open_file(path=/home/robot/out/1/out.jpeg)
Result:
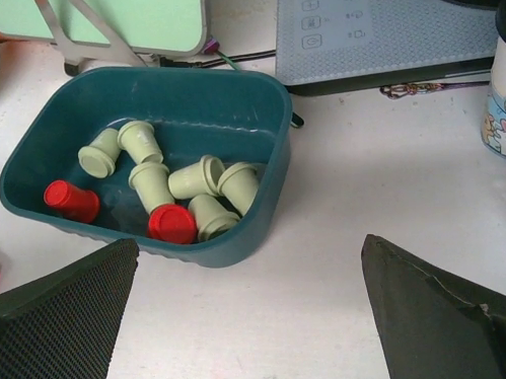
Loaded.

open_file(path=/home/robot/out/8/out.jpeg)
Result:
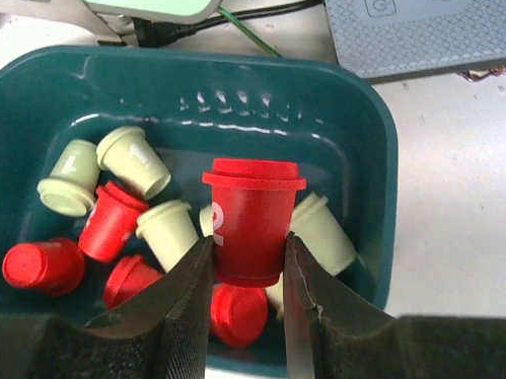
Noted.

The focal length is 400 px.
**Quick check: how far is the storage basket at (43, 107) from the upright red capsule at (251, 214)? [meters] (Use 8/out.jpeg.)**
Around 0.21 m.

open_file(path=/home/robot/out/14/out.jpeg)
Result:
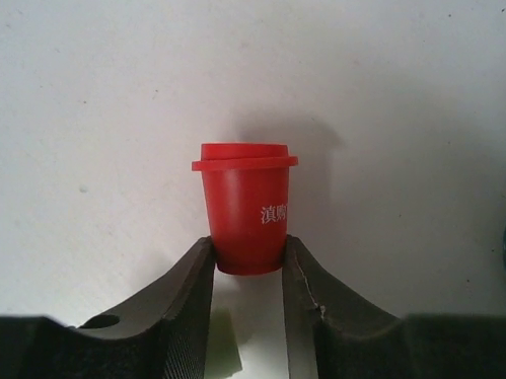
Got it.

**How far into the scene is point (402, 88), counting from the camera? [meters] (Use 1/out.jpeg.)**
The depth is 0.37 m.

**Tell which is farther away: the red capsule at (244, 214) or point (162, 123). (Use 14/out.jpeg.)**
Point (162, 123), it's more distant.

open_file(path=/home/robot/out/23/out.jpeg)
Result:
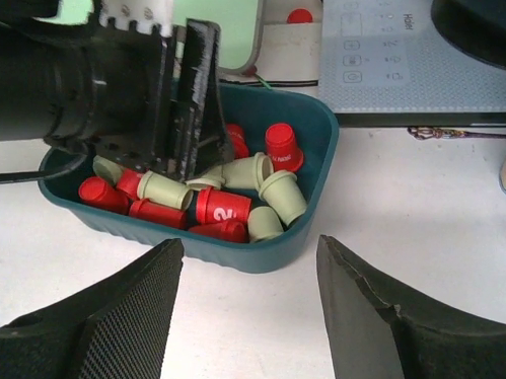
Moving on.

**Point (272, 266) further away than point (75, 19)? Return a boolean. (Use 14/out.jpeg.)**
false

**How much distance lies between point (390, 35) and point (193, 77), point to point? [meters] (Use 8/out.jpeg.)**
~0.12 m

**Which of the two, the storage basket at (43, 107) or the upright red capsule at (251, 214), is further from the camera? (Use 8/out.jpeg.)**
The storage basket is the farther one.

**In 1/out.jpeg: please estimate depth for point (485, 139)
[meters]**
About 0.31 m from the camera.

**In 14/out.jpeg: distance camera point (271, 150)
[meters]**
Its depth is about 0.12 m.

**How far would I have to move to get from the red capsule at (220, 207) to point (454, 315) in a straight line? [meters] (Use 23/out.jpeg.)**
The distance is about 0.26 m.

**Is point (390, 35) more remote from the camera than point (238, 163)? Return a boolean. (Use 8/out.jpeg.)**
true

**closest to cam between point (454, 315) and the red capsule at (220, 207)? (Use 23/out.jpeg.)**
point (454, 315)

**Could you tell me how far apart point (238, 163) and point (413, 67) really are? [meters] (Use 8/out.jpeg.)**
My estimate is 0.16 m.

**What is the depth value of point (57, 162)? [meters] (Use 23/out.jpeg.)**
It's about 0.35 m away.

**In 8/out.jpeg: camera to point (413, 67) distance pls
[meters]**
I'd say 0.23 m.

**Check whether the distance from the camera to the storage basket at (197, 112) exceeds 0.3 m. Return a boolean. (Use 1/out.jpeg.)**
true

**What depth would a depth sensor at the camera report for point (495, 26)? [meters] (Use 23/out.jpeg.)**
About 0.34 m from the camera.

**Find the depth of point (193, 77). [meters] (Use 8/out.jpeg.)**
That's 0.24 m.

